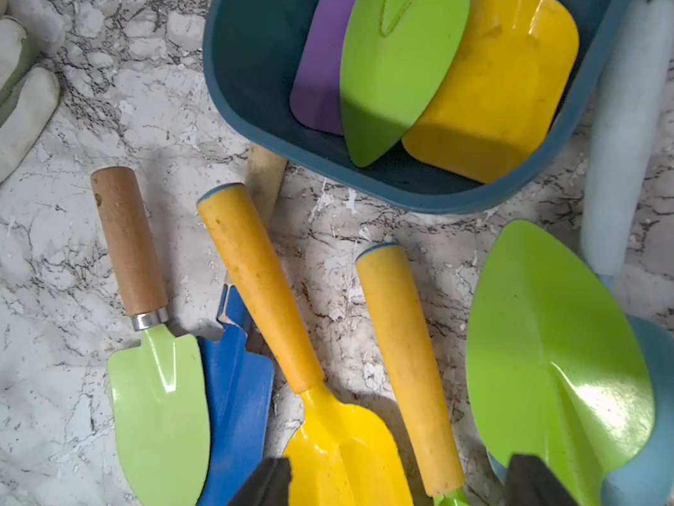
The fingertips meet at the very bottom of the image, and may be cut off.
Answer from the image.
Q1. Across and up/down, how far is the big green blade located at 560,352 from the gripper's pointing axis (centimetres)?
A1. Right by 7.1 cm / down by 2.9 cm.

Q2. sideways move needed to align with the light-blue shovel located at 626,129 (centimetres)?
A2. Right by 9.1 cm.

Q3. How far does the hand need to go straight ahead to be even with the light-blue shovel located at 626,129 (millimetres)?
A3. 104 mm.

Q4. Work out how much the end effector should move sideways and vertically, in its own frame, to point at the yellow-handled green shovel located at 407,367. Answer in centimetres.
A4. Right by 0.8 cm / down by 3.9 cm.

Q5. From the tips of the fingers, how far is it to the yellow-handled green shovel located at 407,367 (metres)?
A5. 0.090 m.

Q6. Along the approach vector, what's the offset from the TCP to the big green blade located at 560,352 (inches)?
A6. 3.1 in.

